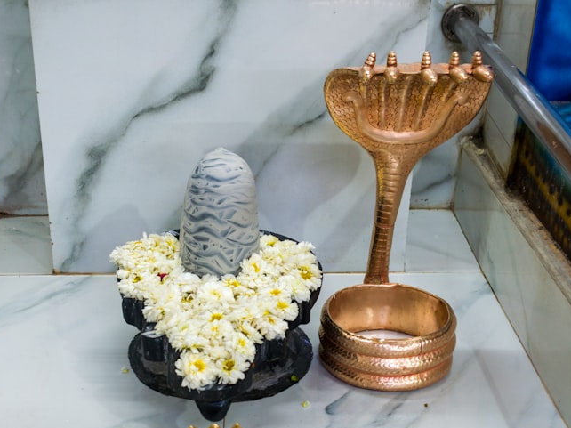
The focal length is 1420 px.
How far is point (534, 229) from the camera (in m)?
1.977
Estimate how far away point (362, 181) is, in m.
2.042
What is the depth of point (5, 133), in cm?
224.8
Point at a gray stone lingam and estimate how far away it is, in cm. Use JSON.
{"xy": [218, 257], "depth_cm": 178.8}
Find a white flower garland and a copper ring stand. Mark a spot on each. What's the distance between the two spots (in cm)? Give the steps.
White flower garland: pixel (216, 302), depth ≈ 174.3 cm
Copper ring stand: pixel (394, 150), depth ≈ 188.6 cm
Difference across the image ≈ 31.1 cm
Depth difference = 188.6 - 174.3 = 14.3 cm
Distance = √(difference across the image² + depth difference²) = √(31.1² + 14.3²) = 34.2 cm
